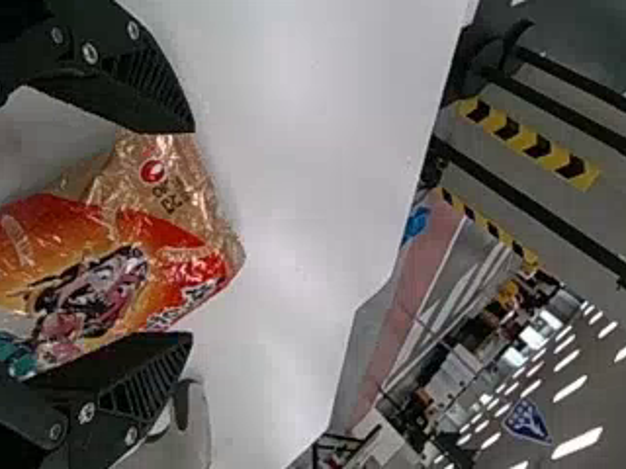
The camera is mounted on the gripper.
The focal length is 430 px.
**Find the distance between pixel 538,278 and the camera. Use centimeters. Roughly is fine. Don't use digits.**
One thousand sixty-four centimetres.

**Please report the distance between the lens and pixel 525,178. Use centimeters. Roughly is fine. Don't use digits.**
Two hundred twenty-three centimetres.

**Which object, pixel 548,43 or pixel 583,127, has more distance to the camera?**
Pixel 548,43.

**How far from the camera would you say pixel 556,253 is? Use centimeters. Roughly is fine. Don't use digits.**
Two hundred twenty-eight centimetres.

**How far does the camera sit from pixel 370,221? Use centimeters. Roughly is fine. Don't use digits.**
Fifty-five centimetres.

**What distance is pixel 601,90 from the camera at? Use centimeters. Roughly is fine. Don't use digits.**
Two hundred nine centimetres.

